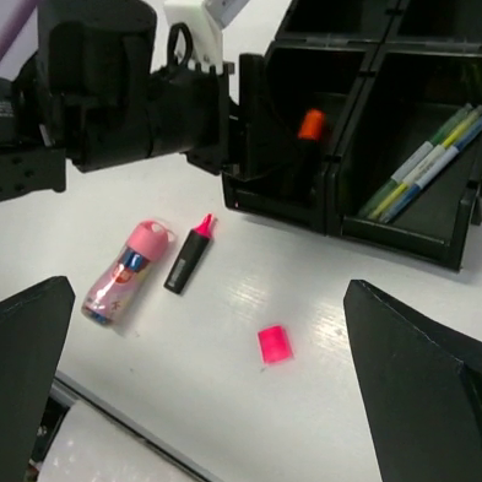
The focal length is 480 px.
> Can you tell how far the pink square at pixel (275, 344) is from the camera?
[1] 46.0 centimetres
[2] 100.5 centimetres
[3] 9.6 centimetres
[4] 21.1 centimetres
[1]
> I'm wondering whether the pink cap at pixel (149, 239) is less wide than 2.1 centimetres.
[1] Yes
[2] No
[2]
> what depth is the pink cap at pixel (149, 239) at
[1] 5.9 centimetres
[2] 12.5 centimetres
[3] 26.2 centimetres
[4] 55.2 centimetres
[4]
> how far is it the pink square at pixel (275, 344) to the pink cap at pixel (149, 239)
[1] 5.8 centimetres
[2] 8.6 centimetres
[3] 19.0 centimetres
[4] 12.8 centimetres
[3]
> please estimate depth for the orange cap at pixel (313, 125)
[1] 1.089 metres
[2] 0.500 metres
[2]
